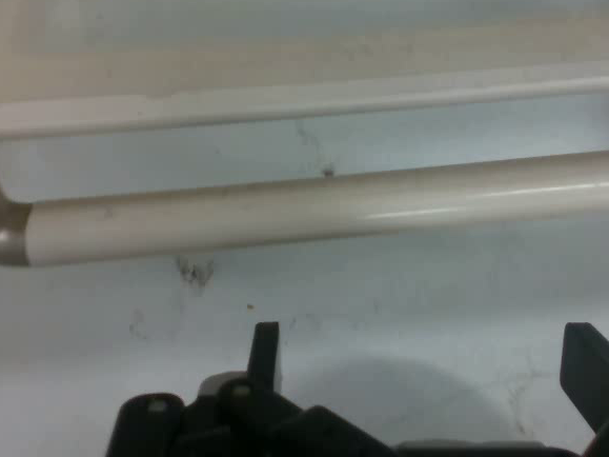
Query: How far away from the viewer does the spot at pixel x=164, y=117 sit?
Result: Around 21.6 cm.
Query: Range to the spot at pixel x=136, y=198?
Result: Around 23.2 cm.
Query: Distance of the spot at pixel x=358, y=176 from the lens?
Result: Around 24.5 cm.
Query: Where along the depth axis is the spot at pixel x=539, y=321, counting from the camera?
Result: Around 35.0 cm.
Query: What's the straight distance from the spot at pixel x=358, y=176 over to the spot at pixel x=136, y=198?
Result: Around 8.3 cm.
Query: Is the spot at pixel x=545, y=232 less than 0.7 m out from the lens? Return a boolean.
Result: True
